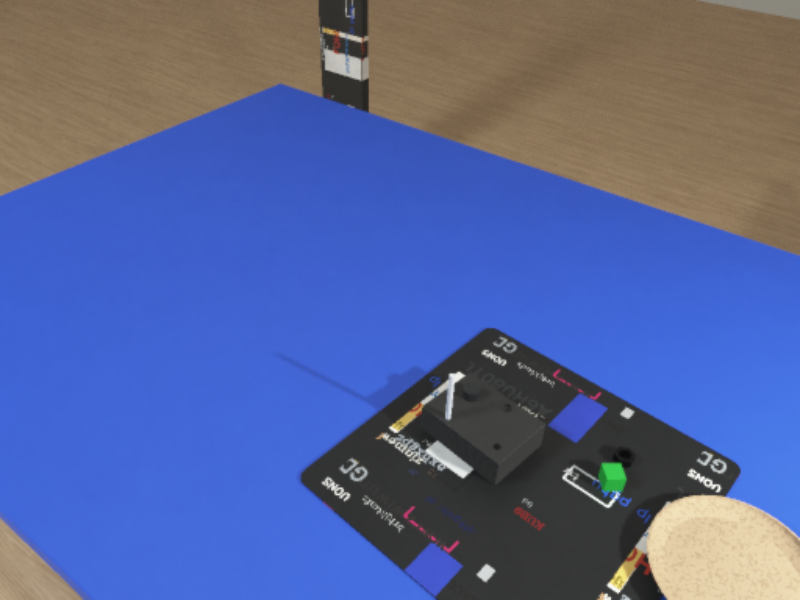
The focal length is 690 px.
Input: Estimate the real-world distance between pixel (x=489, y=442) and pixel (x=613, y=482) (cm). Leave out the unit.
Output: 12.9
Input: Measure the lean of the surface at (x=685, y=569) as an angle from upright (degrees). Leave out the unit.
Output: 90
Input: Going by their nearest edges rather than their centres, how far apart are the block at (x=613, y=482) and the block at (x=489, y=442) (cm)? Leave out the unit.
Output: 6.6
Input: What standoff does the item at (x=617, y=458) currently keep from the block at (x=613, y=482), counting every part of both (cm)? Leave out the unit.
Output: 1.2
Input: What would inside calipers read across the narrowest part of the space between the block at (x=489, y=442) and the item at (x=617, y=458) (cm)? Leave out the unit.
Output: 7.5
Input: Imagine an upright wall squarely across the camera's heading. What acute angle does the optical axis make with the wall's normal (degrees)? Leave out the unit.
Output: 38
